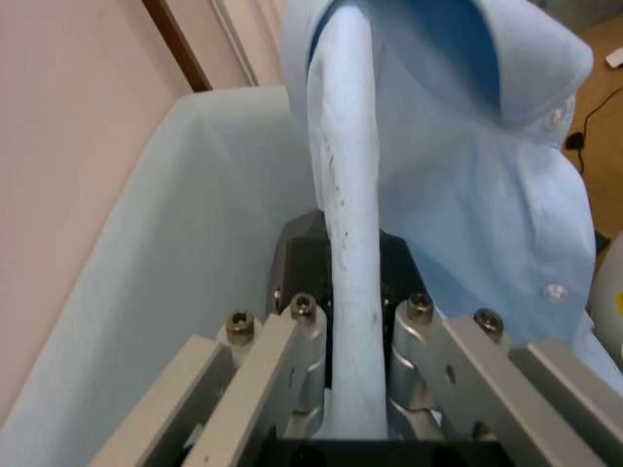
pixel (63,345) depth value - 0.415 meters
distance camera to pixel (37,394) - 0.379 meters
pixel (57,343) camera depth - 0.413 meters
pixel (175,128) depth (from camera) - 0.689 meters
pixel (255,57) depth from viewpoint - 1.188 meters
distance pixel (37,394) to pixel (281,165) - 0.561 meters
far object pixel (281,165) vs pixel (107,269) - pixel (281,165)
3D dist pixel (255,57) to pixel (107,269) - 0.895 meters
